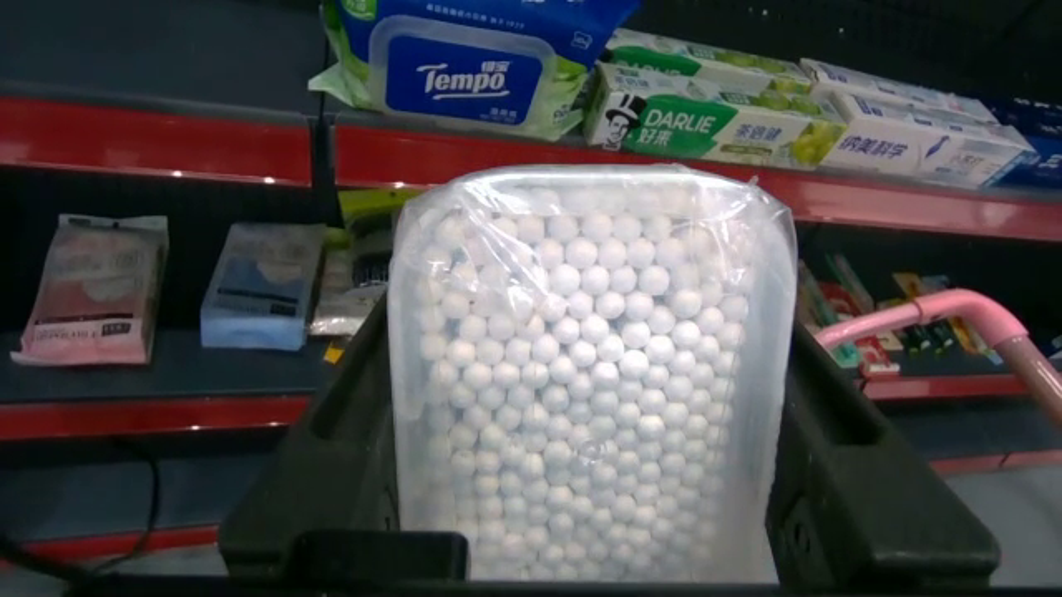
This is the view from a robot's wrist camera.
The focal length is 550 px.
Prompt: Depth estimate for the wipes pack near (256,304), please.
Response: 697 mm.

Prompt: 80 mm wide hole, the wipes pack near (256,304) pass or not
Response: No.

